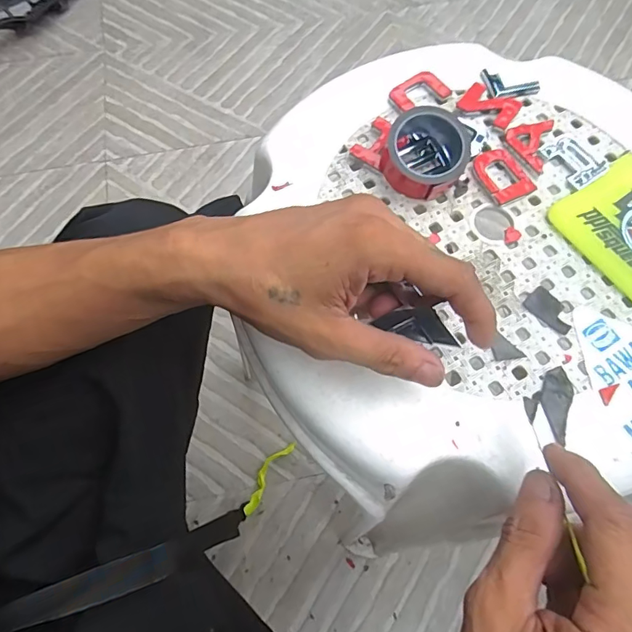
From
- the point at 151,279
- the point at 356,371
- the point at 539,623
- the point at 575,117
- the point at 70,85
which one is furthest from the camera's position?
the point at 70,85

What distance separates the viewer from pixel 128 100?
898mm

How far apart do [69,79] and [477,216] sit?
94.6cm

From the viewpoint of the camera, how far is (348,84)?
0.34 m

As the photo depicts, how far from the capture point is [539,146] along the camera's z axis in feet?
1.01

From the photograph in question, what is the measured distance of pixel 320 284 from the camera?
0.20 metres

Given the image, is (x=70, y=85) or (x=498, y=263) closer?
(x=498, y=263)

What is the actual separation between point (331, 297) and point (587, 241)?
172 millimetres

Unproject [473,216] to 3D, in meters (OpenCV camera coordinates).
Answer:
(0.097, -0.061, 0.291)

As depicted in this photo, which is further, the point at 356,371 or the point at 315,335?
the point at 356,371

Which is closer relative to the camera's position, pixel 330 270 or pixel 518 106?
pixel 330 270

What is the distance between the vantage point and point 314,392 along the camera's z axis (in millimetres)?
251

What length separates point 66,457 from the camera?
0.32 m

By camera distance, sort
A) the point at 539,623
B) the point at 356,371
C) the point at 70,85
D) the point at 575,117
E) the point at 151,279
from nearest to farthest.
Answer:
the point at 539,623
the point at 151,279
the point at 356,371
the point at 575,117
the point at 70,85

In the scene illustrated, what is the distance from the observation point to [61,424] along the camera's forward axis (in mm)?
315

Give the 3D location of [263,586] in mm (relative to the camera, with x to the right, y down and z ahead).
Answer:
(-67, 342, 599)

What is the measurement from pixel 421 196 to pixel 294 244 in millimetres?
124

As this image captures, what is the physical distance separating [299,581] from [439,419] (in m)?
0.46

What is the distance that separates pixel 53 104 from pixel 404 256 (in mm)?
949

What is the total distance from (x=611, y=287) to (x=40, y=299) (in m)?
0.31

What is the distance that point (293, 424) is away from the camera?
29.6 cm

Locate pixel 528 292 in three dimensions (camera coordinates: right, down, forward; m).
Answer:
(0.122, -0.014, 0.272)

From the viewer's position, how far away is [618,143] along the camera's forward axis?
31.0 centimetres
